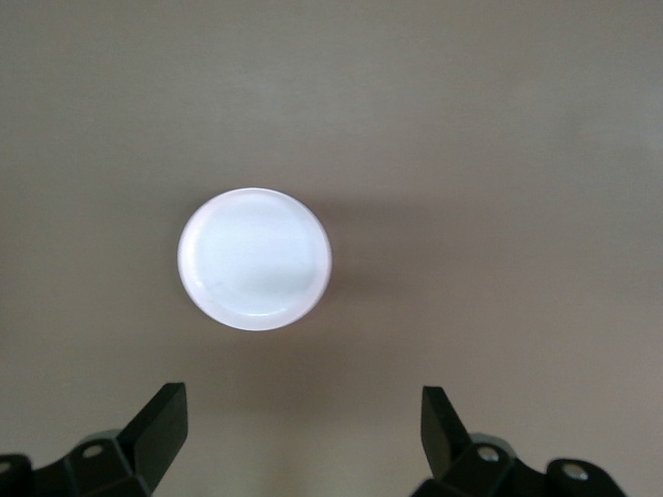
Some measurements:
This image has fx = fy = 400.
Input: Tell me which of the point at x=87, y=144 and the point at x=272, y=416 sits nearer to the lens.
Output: point at x=87, y=144
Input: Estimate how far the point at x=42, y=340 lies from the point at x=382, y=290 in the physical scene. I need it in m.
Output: 0.450
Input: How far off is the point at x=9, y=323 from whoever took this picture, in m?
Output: 0.506
